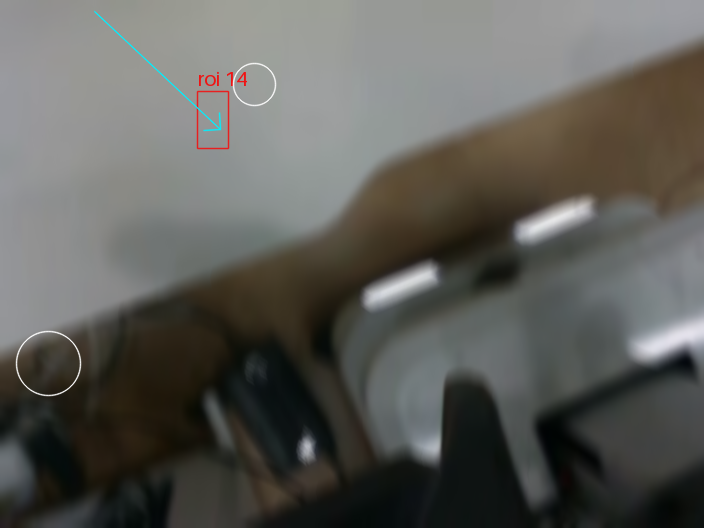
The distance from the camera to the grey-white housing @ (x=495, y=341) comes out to 0.436 metres.
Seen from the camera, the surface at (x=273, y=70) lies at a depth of 0.393 metres.
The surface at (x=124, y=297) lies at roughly 0.397 metres from the camera.
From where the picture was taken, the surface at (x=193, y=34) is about 0.382 metres away.
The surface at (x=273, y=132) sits 0.398 metres from the camera.
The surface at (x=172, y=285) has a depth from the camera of 0.401 metres.
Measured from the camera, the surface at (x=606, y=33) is 0.425 metres away.
